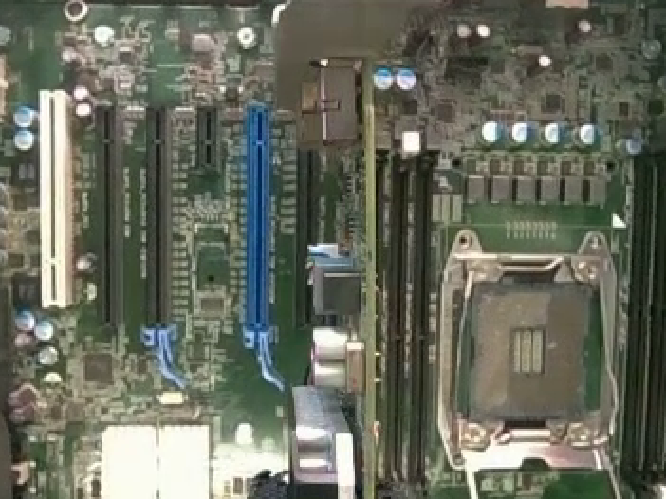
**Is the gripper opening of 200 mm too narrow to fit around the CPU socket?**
No

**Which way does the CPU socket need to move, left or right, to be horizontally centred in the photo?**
Left

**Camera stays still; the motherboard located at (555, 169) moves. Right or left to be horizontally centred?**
Left

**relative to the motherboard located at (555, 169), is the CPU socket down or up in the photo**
Down

